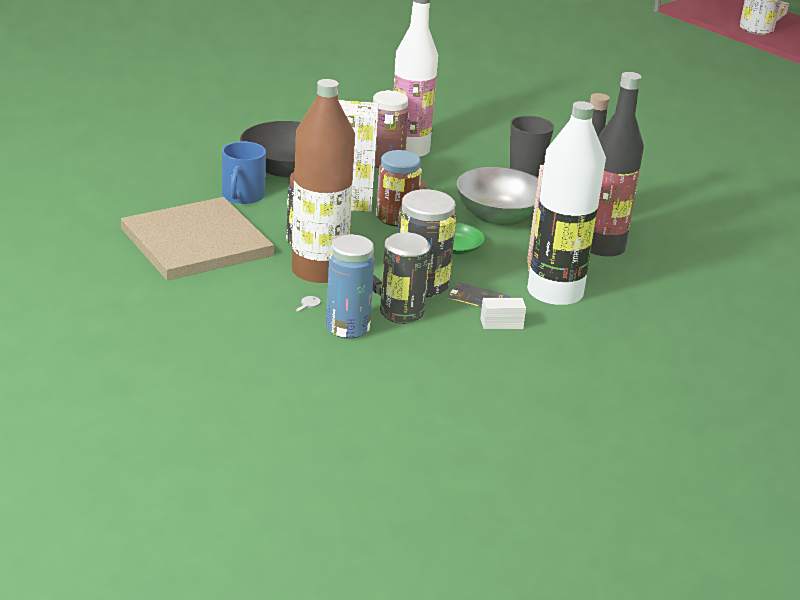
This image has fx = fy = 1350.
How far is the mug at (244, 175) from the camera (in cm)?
241.2
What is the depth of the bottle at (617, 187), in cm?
226.5
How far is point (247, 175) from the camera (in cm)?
225.9
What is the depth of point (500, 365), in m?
1.920
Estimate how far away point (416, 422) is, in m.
1.790
